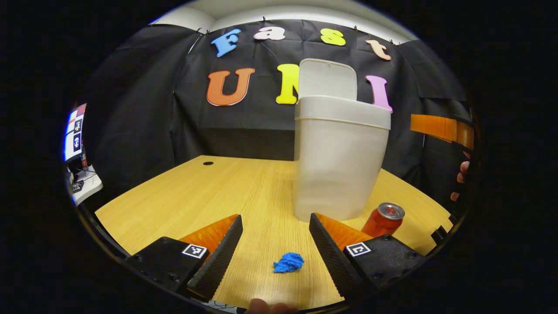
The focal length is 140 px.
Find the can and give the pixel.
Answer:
(383, 220)

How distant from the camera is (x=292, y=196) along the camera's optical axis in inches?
13.21

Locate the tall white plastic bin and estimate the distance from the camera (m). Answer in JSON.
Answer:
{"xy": [340, 157], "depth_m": 0.212}

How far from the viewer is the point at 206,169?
1.717ft

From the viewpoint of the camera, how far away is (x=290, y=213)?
0.985 ft

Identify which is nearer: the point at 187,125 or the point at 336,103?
the point at 336,103

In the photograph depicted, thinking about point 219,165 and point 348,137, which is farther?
point 219,165

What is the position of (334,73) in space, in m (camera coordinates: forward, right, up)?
(0.305, 0.164, 0.292)

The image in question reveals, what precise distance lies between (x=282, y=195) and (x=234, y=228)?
0.275m

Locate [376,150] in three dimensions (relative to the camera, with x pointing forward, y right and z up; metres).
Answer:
(0.201, 0.175, 0.021)

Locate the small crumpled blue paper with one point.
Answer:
(288,263)

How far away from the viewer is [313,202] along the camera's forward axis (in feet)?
0.819

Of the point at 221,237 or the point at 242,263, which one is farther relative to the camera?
the point at 242,263

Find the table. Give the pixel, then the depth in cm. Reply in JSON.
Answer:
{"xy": [183, 200], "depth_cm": 29.2}

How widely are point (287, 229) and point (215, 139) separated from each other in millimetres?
660

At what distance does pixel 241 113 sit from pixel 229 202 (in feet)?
1.789

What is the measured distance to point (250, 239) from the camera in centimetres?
21.1

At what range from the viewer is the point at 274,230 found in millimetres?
241

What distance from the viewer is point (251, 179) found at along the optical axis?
1.523ft

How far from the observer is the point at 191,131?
2.267 feet

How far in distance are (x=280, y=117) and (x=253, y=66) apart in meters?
0.394
